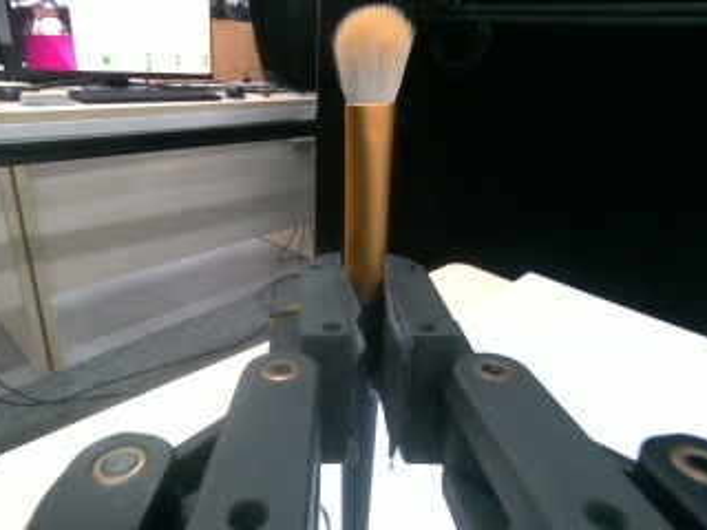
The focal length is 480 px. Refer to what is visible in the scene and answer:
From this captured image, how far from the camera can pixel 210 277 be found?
6.138ft

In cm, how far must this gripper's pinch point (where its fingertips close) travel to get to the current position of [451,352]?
3.9

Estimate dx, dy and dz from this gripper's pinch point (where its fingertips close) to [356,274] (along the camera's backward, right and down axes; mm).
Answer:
(14, 0, -4)

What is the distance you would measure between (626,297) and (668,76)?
1.626 feet

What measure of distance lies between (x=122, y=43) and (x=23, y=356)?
1016 mm

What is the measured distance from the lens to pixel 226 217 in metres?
1.631

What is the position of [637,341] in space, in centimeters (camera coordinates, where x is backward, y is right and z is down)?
(-50.1, 28.2, 7.6)

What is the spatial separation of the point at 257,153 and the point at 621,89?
106.3cm

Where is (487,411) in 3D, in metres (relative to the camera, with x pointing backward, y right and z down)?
(-0.063, 0.017, 0.019)

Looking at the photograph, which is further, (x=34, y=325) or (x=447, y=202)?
(x=447, y=202)

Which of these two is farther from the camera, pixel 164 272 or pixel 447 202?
pixel 164 272

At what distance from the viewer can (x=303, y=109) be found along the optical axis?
1.627 metres

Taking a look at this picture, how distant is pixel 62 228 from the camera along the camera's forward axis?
3.990 feet

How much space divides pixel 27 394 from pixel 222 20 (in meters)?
1.518

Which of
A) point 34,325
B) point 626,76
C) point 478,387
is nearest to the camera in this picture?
point 478,387

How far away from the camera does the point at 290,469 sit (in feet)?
0.168

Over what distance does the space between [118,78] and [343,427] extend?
1.663m

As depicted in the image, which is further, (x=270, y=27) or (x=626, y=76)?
(x=270, y=27)

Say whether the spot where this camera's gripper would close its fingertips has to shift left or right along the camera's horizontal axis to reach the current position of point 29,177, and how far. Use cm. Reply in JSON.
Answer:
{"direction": "left", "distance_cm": 80.2}

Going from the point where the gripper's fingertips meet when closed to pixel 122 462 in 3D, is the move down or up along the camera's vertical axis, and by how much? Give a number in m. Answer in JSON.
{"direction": "down", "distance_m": 0.017}

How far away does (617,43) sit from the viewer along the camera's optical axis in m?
1.084

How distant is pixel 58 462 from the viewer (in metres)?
0.308

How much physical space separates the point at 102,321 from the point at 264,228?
650 millimetres

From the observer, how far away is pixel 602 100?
3.702ft

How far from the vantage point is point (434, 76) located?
143.6 cm

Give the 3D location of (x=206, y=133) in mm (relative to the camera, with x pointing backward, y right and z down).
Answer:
(-1019, -322, -287)

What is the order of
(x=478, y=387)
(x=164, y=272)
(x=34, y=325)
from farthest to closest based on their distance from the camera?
(x=164, y=272) → (x=34, y=325) → (x=478, y=387)
